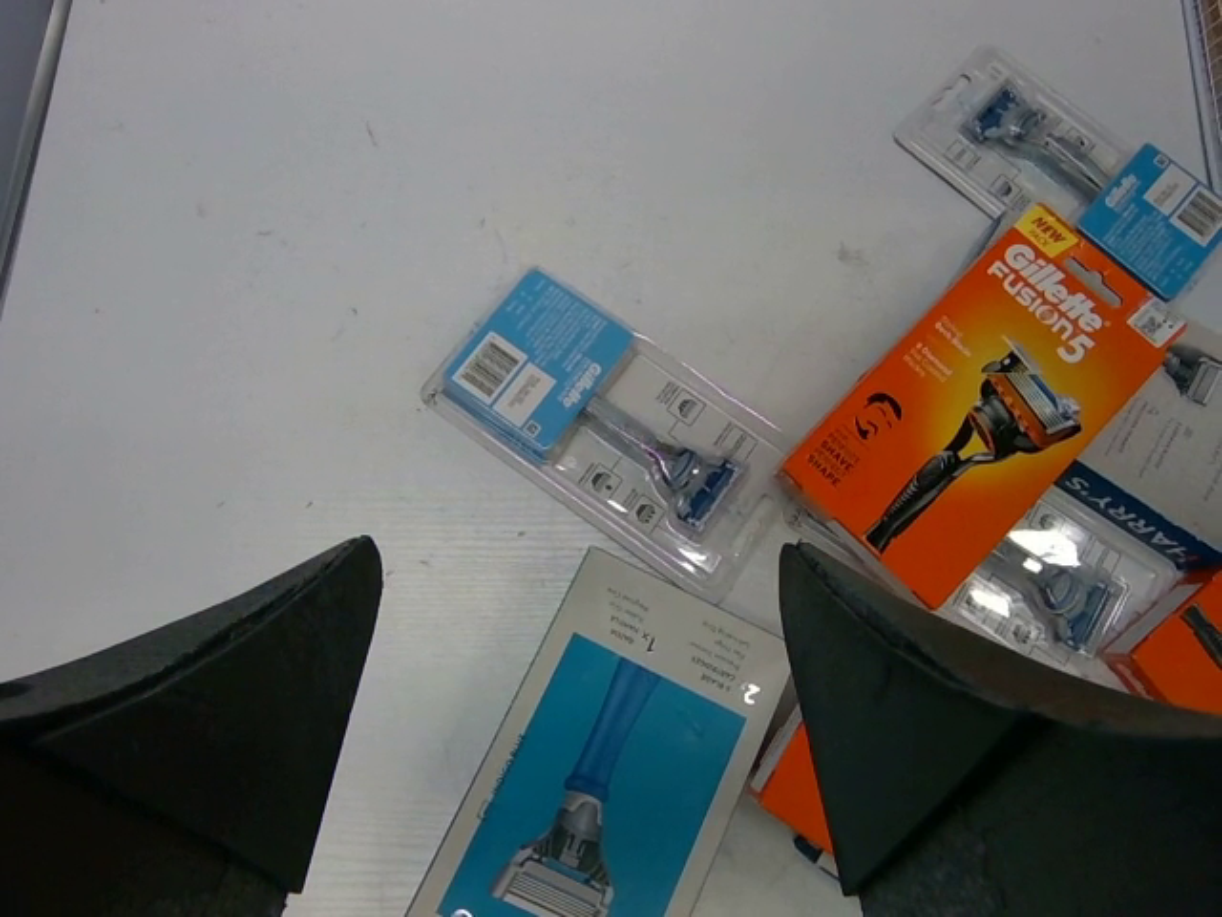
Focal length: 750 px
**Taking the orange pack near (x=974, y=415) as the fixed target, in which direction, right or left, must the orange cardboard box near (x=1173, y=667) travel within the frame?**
left

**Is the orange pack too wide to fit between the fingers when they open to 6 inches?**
no

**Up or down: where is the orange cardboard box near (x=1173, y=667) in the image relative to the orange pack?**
down

